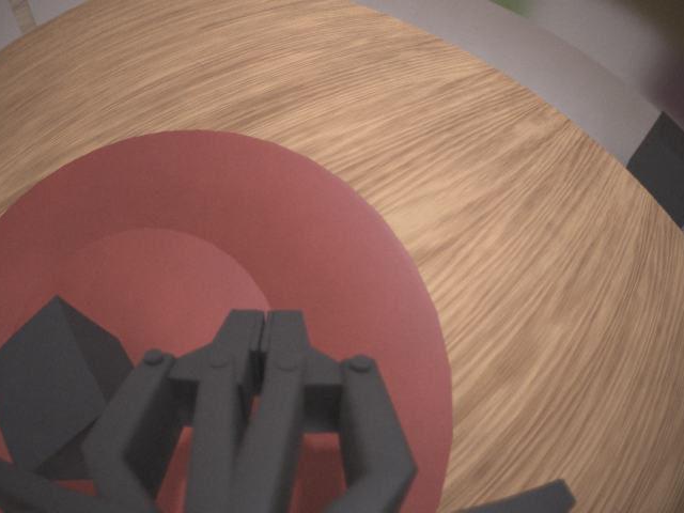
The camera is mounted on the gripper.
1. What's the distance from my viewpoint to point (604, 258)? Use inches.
It's roughly 5.5 inches from the lens.
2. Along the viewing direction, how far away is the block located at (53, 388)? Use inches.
About 2.1 inches.
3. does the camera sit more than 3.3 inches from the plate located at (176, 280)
yes
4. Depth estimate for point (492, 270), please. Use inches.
Maybe 5.1 inches.
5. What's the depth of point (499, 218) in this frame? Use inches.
Around 5.7 inches.
